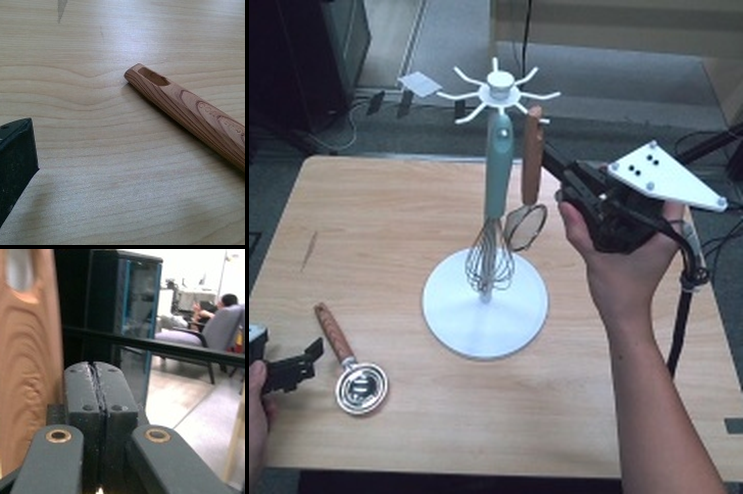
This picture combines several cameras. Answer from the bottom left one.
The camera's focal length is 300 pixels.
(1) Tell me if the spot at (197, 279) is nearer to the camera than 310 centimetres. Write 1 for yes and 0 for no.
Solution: 0
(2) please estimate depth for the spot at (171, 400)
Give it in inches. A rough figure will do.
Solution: 106 inches.
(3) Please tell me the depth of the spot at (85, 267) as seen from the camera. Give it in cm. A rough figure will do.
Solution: Depth: 132 centimetres.
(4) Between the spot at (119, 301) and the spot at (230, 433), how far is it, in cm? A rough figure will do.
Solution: I'd say 131 centimetres.
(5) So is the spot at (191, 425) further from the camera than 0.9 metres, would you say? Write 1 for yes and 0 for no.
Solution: 1
